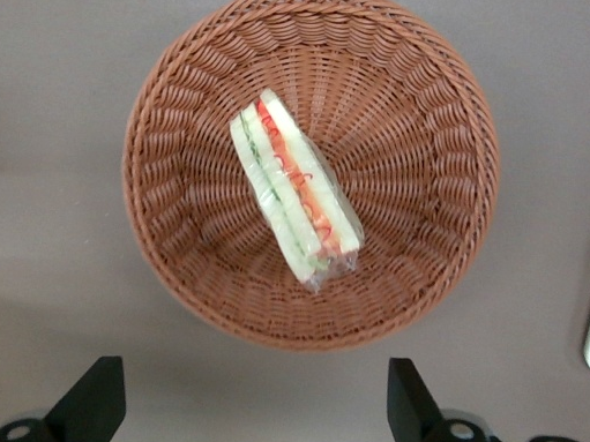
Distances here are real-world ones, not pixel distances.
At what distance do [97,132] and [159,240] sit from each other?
115mm

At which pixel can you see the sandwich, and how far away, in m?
(293, 189), 0.311 m

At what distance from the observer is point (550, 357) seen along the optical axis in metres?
0.456

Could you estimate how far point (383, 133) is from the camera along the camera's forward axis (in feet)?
1.219

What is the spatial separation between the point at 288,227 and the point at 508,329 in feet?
0.922

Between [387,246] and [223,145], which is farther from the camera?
[387,246]

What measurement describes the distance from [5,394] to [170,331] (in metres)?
0.209

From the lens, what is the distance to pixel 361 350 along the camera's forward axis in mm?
460

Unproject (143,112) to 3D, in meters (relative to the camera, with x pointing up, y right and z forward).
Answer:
(0.080, -0.112, 0.331)

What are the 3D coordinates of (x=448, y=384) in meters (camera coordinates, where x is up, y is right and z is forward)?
(-0.173, 0.162, 0.471)

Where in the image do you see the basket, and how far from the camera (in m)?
(428, 145), 0.377 m

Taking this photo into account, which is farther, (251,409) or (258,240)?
(251,409)

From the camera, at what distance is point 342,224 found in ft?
0.957

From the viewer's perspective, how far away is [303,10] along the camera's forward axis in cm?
30.9

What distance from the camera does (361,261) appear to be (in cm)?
41.4

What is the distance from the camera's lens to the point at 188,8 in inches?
14.22

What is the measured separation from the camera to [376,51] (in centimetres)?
34.2

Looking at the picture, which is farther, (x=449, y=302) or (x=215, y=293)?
(x=449, y=302)

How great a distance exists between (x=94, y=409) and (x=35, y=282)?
0.378m
